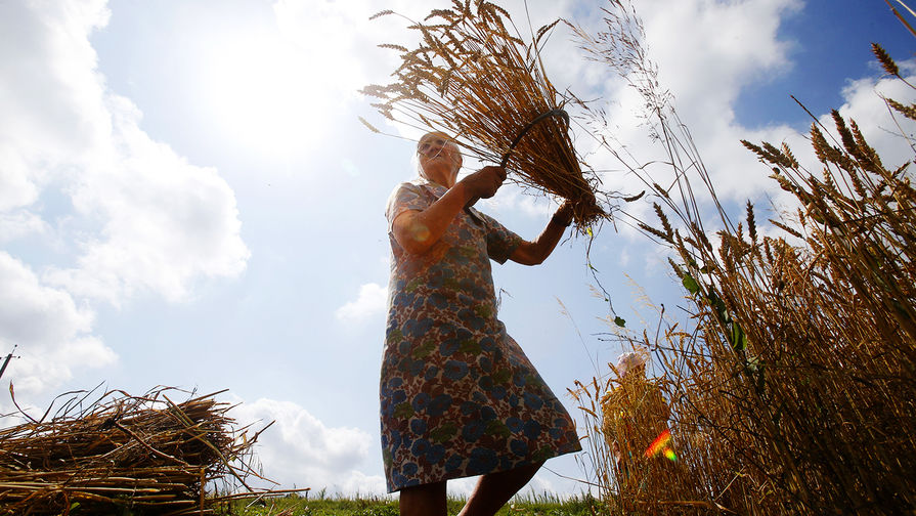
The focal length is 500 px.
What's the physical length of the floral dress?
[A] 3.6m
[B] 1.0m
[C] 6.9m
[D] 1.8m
B
